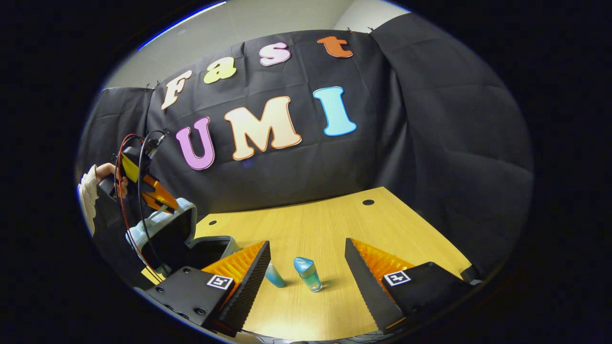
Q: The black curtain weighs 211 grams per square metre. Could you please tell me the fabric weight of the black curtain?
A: 211 grams per square metre
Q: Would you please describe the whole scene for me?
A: Two gripper fingers reach in from the bottom of a round, wide-angle view, with small blue-green objects between them on a light wooden tabletop. On the left, a hand is near another black and orange device with cables. Behind the table, a dark curtain carries large letters spelling "Fast UMI".
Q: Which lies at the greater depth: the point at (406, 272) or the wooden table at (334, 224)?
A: The wooden table at (334, 224), by depth.
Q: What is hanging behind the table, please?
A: It is a black curtain with colourful letters on it.
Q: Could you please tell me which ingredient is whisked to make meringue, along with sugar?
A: Egg whites
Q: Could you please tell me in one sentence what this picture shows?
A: A fisheye view shows a gripper's two orange and black fingers over a light wooden table with small blue-green items on it, in front of a black curtain decorated with colourful letters.
